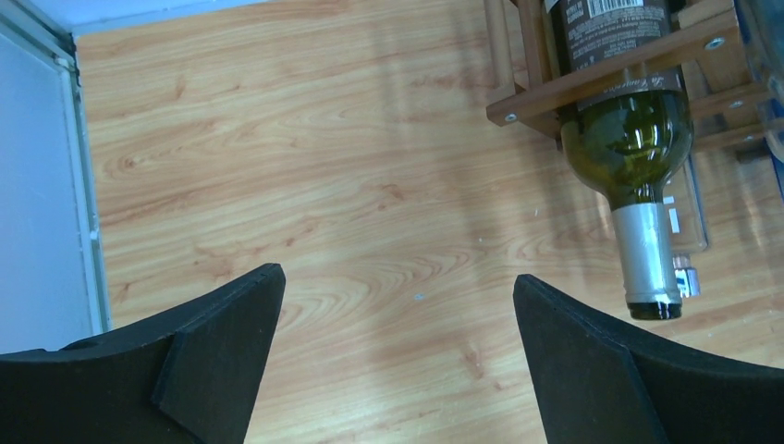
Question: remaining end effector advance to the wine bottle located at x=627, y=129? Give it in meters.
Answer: 0.115

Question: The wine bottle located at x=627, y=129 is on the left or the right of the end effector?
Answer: right

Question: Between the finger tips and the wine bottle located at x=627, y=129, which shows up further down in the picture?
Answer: the finger tips

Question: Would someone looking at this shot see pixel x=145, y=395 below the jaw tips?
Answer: yes

